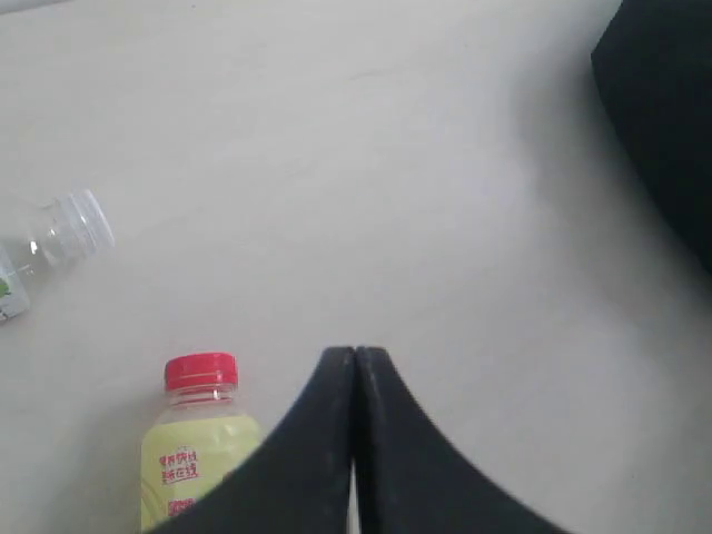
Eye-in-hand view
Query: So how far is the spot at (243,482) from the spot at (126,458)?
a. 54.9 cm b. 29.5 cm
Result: b. 29.5 cm
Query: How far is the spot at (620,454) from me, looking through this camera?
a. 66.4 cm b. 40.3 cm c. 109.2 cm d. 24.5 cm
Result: b. 40.3 cm
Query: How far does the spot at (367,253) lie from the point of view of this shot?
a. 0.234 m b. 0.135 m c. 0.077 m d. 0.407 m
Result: d. 0.407 m
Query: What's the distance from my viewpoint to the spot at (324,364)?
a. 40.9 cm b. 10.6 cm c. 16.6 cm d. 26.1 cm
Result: b. 10.6 cm
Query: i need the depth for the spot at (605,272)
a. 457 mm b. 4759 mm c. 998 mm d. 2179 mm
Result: a. 457 mm
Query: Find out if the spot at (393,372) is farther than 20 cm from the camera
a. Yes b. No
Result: b. No
